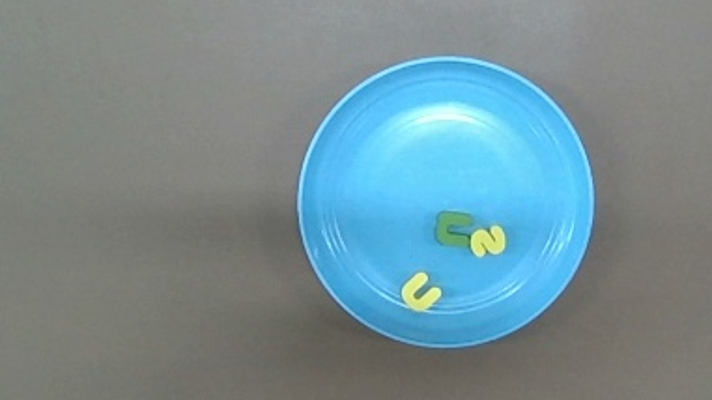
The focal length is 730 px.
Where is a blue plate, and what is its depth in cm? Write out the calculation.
Location: (430, 139)
Edge pixels: (342, 305), (549, 99)
Size in the image = sqrt((549 - 342)**2 + (305 - 99)**2) = 292 px
Real size ~ 19.7 cm
Distance = focal length * real size / size in the image = 730 * 19.7 / 292 = 49.2 cm
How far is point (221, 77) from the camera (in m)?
0.492
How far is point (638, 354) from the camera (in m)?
0.531
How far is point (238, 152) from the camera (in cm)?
49.9
